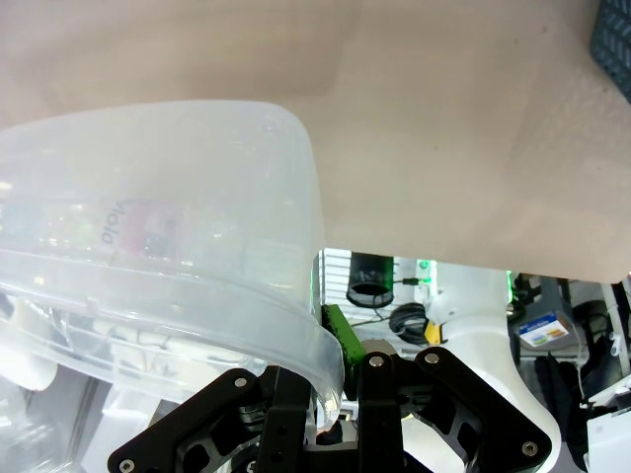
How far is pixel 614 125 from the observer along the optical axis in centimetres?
23.2

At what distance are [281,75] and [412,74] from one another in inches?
3.98

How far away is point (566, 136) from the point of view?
0.26 meters

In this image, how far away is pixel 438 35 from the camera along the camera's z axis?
219 mm

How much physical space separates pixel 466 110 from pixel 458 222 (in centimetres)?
13.6

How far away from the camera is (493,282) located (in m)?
0.52

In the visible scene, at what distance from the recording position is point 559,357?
2057 mm

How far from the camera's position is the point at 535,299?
4.572 feet

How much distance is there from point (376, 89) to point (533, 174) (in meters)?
0.17

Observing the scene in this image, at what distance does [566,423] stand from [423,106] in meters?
2.42

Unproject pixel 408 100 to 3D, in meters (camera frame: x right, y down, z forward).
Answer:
(0.074, -0.109, 0.265)

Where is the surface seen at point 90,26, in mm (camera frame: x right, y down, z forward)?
(-196, -185, 230)

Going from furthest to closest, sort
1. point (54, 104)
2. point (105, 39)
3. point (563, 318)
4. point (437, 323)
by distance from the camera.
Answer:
point (563, 318)
point (437, 323)
point (54, 104)
point (105, 39)

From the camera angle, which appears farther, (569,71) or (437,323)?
(437,323)

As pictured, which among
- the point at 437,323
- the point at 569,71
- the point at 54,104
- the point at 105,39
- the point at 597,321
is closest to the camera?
the point at 569,71

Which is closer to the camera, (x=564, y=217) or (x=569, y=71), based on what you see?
(x=569, y=71)

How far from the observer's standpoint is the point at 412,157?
0.31 meters

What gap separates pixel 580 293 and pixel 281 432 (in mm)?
2413

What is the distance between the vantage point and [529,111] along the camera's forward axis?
0.25m

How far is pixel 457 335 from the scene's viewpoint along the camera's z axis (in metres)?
0.48

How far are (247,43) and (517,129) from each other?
233 mm

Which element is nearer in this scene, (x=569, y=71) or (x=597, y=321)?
(x=569, y=71)

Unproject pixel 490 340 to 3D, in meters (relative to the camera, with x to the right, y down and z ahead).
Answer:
(0.249, 0.147, 0.455)
